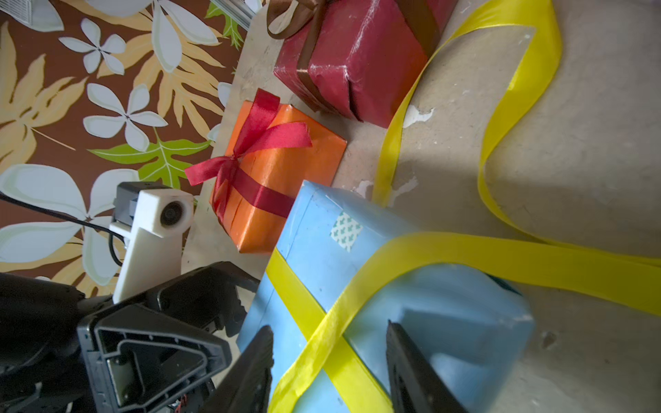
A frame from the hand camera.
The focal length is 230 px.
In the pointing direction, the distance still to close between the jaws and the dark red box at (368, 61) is 13 centimeters.
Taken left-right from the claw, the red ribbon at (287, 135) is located 4 centimeters to the left.
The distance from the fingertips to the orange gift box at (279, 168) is 15 centimeters.
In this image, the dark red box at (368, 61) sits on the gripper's right.
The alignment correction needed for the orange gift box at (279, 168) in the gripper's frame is 5 centimeters to the left and 2 centimeters up.
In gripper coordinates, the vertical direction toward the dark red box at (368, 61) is up.
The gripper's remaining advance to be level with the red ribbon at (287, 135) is 14 centimeters.
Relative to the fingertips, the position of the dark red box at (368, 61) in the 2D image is higher.
